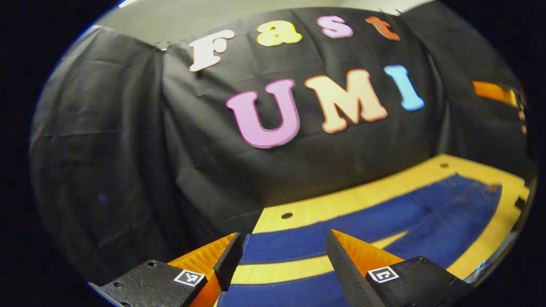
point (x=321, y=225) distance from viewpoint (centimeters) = 53.9
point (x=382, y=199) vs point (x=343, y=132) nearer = point (x=382, y=199)
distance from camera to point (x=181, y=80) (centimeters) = 82.0
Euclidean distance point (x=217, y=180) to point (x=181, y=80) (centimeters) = 70.3
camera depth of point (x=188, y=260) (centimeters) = 8.4
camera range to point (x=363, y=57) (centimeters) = 70.7
